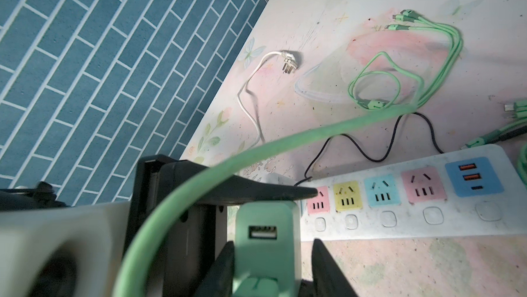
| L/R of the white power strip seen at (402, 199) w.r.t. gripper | right |
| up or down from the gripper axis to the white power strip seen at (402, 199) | down |
